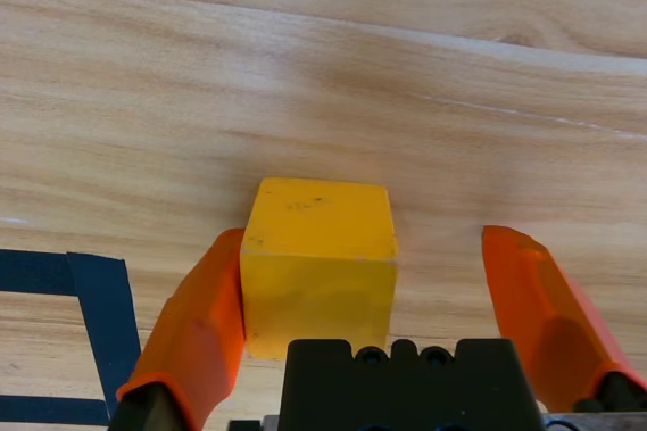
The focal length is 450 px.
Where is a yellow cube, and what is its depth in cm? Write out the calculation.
Pixel: (320, 242)
Edge pixels: (241, 268), (396, 268)
Apparent size = 396 − 241 = 155 px
True size ≈ 3.8 cm
Depth = focal length × true size / apparent size = 450 × 3.8 / 155 = 11.0 cm
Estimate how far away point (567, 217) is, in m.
0.15
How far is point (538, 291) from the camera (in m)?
0.11
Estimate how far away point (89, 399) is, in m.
0.20
